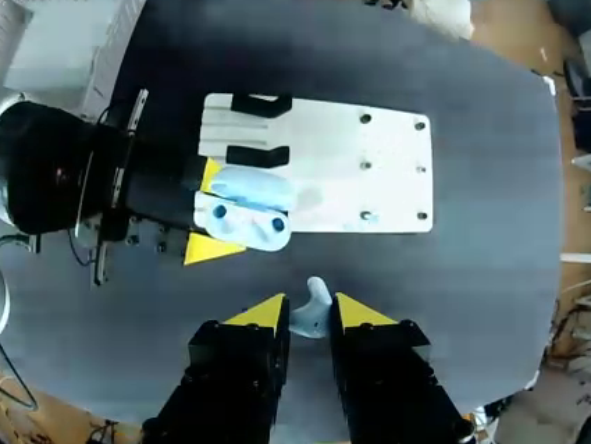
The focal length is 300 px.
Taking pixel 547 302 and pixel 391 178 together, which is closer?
pixel 391 178

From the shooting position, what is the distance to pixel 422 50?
14.36 inches

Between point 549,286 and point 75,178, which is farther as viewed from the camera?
point 549,286

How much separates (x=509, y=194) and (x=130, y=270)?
0.567m

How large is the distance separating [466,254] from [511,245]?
0.106 m

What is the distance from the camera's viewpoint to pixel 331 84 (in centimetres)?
34.7

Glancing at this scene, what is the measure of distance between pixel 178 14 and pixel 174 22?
16 millimetres

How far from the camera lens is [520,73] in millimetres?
398

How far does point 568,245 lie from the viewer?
1.399 metres

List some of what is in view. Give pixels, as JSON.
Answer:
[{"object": "earbud", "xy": [312, 298]}]

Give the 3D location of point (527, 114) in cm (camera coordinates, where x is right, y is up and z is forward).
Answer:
(43.5, 19.2, 39.9)

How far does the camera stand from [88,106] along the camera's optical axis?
254 millimetres

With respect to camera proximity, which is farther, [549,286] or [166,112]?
[549,286]

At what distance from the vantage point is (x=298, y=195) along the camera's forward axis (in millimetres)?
343

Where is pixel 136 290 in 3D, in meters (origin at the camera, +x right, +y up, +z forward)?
(-0.196, -0.087, 0.320)

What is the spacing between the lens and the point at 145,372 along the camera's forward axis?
1.051 ft

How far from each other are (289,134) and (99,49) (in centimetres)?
25.4

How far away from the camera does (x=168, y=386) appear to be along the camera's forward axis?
324 mm
